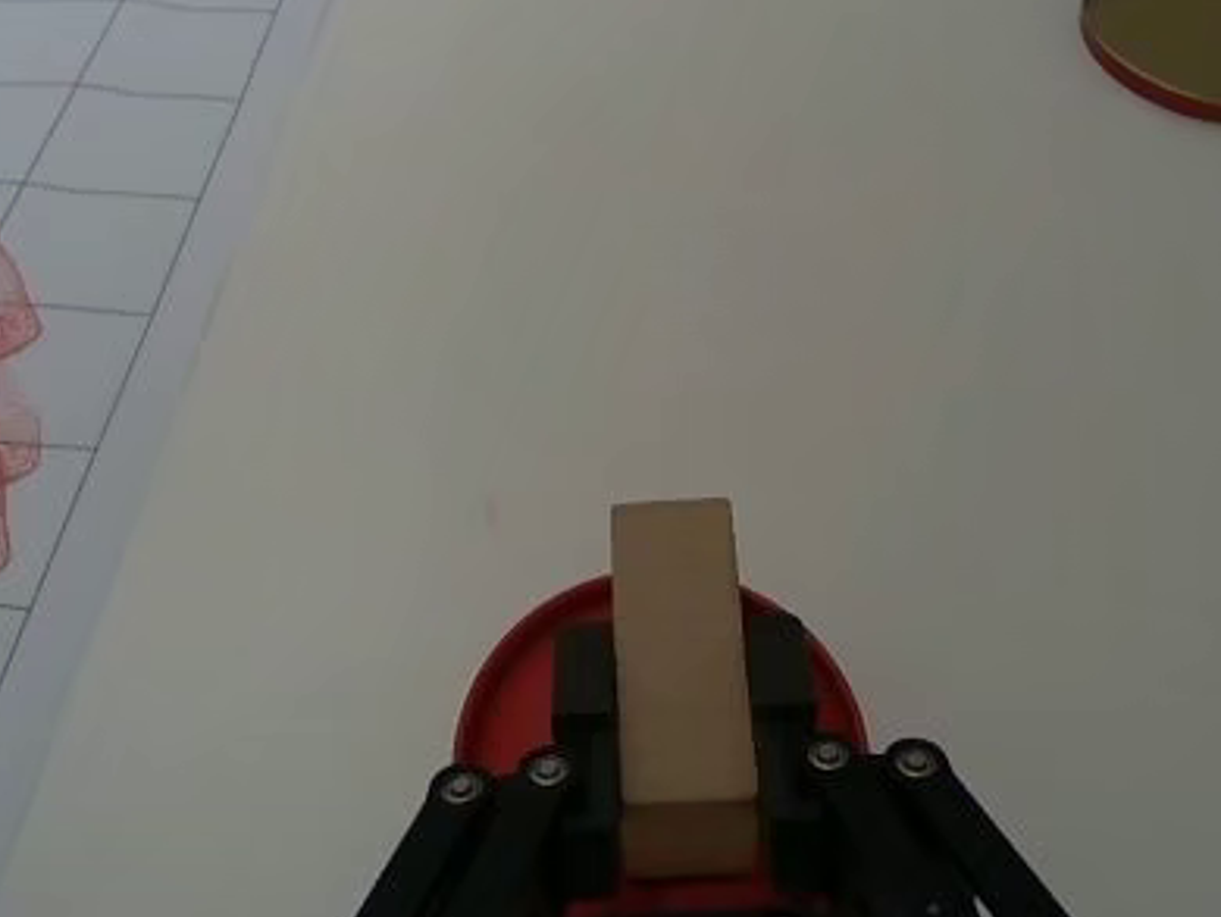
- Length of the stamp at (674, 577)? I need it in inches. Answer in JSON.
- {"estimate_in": 1.9}
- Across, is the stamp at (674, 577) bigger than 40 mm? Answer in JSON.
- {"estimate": false}
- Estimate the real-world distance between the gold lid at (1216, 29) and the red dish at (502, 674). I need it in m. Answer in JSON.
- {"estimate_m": 0.237}
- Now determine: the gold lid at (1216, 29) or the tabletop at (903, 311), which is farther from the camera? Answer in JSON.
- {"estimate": "gold lid"}
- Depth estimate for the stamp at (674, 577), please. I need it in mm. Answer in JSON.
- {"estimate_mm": 168}
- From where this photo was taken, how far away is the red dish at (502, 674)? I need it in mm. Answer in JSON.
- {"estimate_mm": 196}
